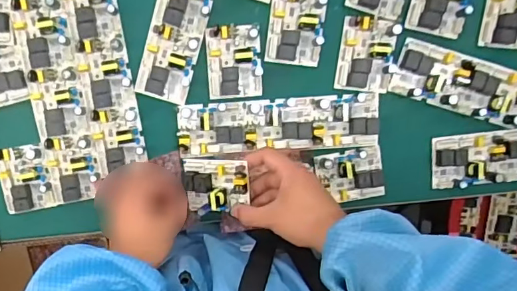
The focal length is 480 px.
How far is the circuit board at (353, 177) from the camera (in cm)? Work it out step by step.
Opposite edges: (315, 174), (382, 165)
Actual size ≈ 8.2 cm
Size in the image = sqrt((382 - 315)^2 + (174 - 165)^2) = 68 px
Depth = focal length * actual size / size in the image = 480 * 8.2 / 68 = 57.9 cm
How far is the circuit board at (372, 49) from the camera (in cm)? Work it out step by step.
Opposite edges: (374, 17), (361, 92)
Actual size ≈ 8.7 cm
Size in the image = sqrt((374 - 361)^2 + (92 - 17)^2) = 76 px
Depth = focal length * actual size / size in the image = 480 * 8.7 / 76 = 54.9 cm
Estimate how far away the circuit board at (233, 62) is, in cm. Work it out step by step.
Opposite edges: (232, 24), (232, 99)
Actual size ≈ 8.7 cm
Size in the image = 99 - 24 = 75 px
Depth = focal length * actual size / size in the image = 480 * 8.7 / 75 = 55.7 cm
